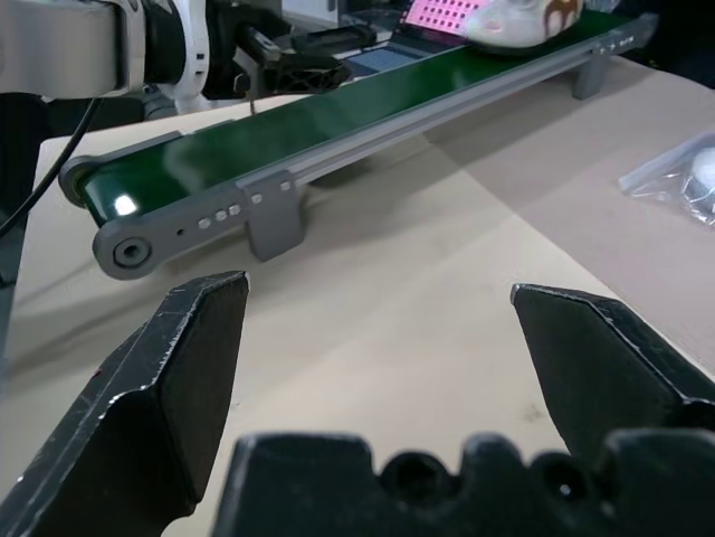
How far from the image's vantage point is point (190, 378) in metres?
0.066

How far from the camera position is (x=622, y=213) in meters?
0.378

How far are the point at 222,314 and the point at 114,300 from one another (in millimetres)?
271

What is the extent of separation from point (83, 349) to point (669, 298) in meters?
0.394

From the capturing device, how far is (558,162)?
44.6 centimetres

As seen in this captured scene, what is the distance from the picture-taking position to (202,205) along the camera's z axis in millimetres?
278

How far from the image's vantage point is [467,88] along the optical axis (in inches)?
16.52

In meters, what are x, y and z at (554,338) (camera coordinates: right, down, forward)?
(0.040, 0.014, 0.087)

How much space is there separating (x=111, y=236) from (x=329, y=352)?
145mm

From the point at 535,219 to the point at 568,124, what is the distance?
0.202 m

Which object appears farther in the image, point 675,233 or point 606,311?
point 675,233

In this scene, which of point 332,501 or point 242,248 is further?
point 242,248

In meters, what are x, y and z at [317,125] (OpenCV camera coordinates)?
(-0.029, -0.113, 0.356)

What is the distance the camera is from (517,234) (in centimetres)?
36.1

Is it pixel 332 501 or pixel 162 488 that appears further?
pixel 162 488

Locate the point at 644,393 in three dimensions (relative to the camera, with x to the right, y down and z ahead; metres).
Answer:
(0.042, 0.018, 0.063)

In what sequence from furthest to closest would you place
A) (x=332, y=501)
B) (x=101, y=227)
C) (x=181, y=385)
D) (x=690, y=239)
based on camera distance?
(x=690, y=239), (x=101, y=227), (x=181, y=385), (x=332, y=501)

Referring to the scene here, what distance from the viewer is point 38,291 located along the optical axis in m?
0.320

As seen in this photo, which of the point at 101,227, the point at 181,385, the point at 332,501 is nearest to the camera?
the point at 332,501

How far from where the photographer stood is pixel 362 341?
28.1 cm

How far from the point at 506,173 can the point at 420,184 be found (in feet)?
0.290

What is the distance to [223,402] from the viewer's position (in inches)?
3.23

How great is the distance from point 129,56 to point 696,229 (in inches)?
17.32
